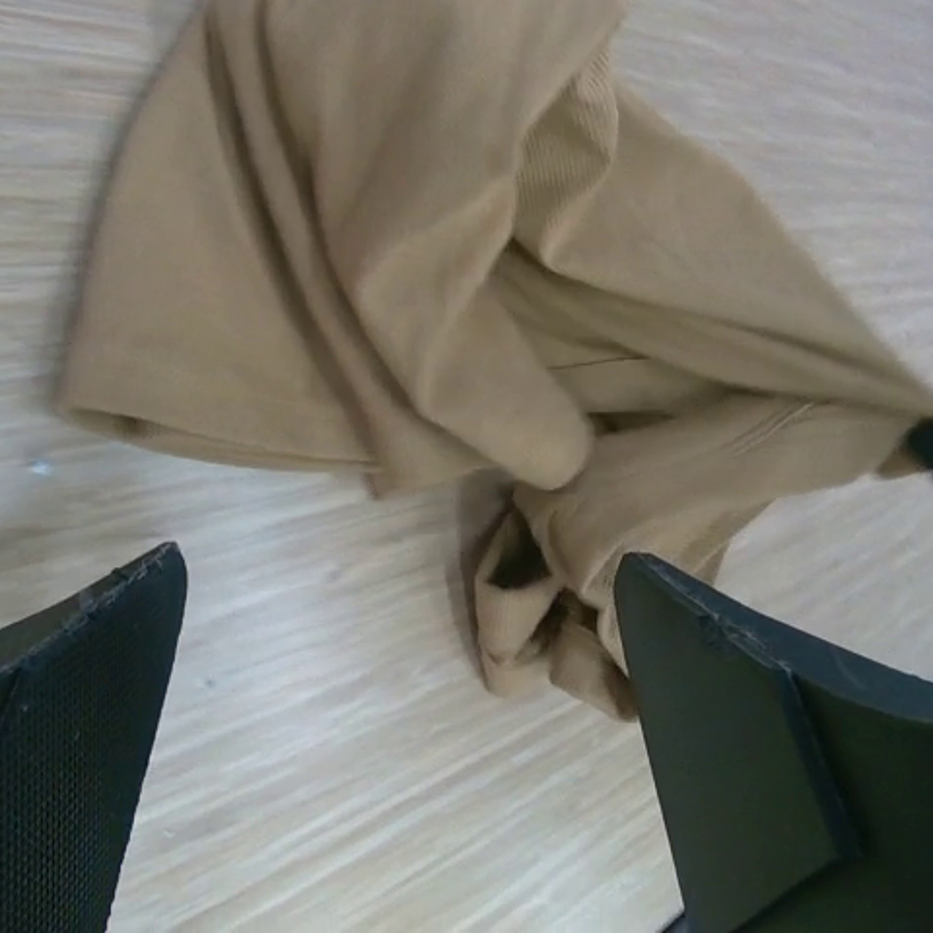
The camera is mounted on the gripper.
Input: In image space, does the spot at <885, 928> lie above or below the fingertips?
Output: below
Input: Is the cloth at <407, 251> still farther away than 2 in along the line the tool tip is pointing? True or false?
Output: true
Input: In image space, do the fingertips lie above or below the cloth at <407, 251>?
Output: below
